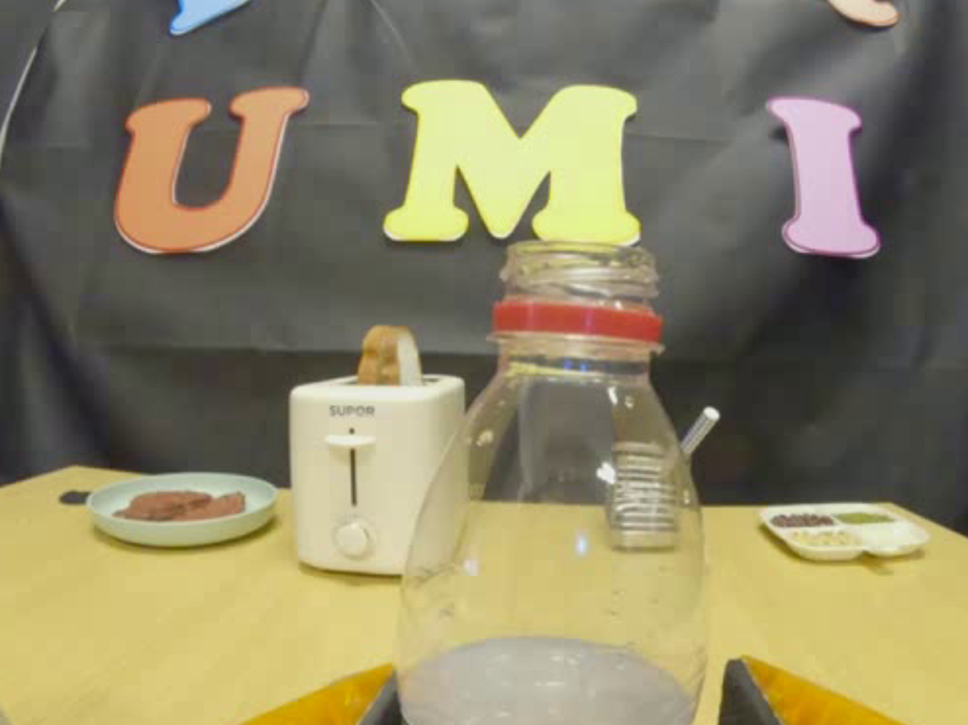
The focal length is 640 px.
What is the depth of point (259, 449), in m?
0.803
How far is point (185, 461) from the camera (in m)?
0.798
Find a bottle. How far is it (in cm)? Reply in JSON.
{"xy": [553, 582], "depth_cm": 10.7}
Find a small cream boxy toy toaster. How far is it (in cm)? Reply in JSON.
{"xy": [369, 430], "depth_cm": 44.5}
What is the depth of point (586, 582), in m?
0.107
